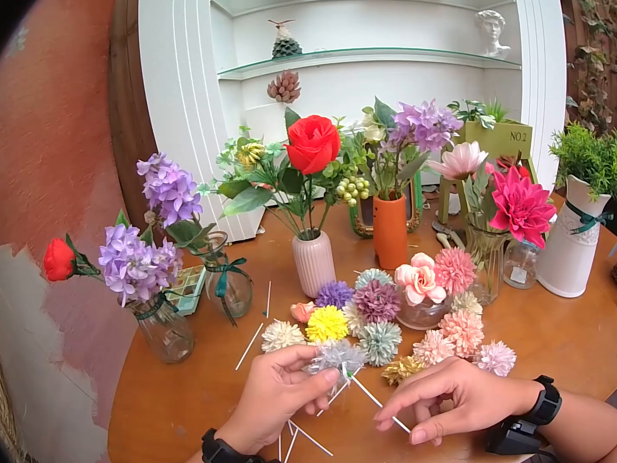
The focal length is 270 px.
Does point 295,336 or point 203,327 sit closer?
point 295,336

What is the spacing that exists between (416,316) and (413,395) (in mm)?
193

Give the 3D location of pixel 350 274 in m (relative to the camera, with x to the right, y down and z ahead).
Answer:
(0.086, 0.089, 0.542)

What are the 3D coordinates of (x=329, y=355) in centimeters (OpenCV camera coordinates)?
(1.8, 11.7, 23.3)

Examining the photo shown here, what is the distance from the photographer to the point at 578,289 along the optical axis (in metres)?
0.287

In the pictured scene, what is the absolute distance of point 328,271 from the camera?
0.427 meters

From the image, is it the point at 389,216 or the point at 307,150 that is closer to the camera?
the point at 307,150

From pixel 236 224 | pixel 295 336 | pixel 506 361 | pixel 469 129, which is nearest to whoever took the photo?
pixel 506 361

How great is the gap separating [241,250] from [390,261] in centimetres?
36.0

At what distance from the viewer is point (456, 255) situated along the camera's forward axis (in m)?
0.303

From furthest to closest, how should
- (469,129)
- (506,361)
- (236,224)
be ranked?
(236,224) → (469,129) → (506,361)

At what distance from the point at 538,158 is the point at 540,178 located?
67 millimetres

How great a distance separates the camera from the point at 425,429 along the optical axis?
0.153 metres

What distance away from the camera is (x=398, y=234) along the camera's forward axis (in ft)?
1.494

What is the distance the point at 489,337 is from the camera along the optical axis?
31.2 centimetres

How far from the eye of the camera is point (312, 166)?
0.250m

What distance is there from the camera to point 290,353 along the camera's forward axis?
0.247 metres

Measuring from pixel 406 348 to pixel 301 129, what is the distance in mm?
311

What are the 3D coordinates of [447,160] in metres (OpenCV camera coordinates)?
(0.190, -0.104, 0.326)

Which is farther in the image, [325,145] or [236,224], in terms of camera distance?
[236,224]

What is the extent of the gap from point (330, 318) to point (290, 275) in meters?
0.192

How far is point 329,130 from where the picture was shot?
0.247m

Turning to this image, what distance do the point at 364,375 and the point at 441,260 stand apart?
18.7 cm
